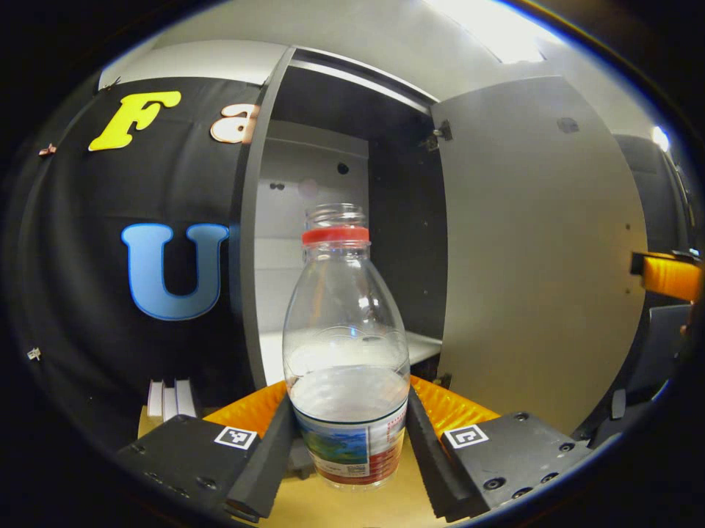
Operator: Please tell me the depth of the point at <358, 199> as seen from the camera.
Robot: 0.640m
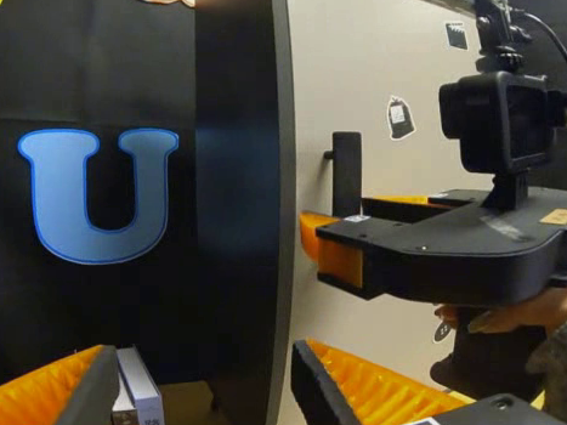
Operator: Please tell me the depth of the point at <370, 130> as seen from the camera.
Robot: 0.392m
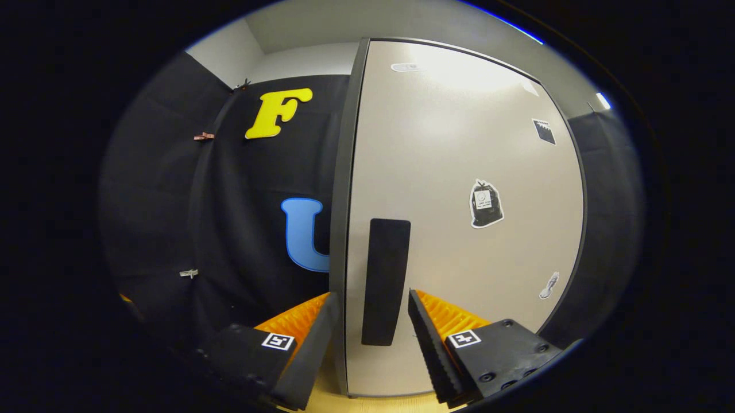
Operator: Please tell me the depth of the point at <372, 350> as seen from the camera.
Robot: 0.159m
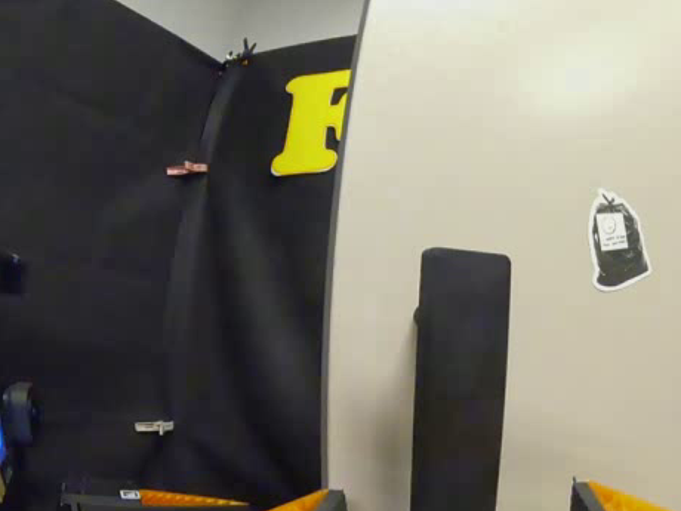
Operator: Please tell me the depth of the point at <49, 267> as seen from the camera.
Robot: 0.926m
